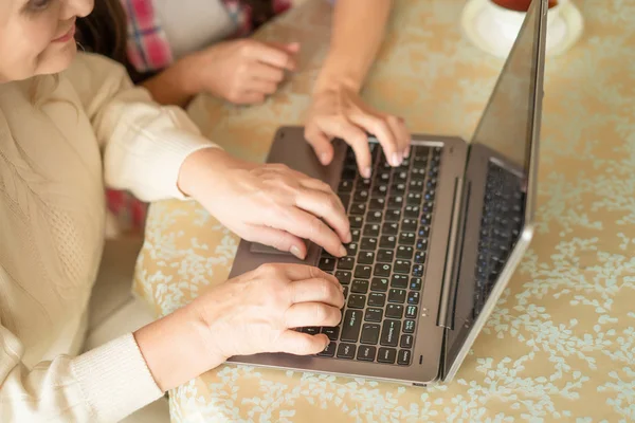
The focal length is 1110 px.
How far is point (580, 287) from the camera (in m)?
1.287
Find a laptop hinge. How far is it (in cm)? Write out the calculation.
Pixel: (451, 260)
Edges: (443, 327), (459, 178)
Size in the image = sqrt((459 - 443)**2 + (327 - 178)**2) = 150 px
True size ~ 17.2 cm
Distance = focal length * true size / size in the image = 1110 * 17.2 / 150 = 127.3 cm
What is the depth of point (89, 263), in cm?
145.9
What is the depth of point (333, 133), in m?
1.460
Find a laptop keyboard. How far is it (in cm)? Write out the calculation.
Pixel: (383, 256)
Edges: (366, 360), (413, 146)
Size in the image = sqrt((413 - 366)**2 + (360 - 146)**2) = 219 px
True size ~ 26.1 cm
Distance = focal length * true size / size in the image = 1110 * 26.1 / 219 = 132.3 cm
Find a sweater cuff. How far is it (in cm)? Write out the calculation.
Pixel: (115, 379)
Edges: (94, 349), (138, 408)
Size in the image = sqrt((138 - 94)**2 + (408 - 349)**2) = 74 px
True size ~ 8.3 cm
Distance = focal length * true size / size in the image = 1110 * 8.3 / 74 = 124.5 cm
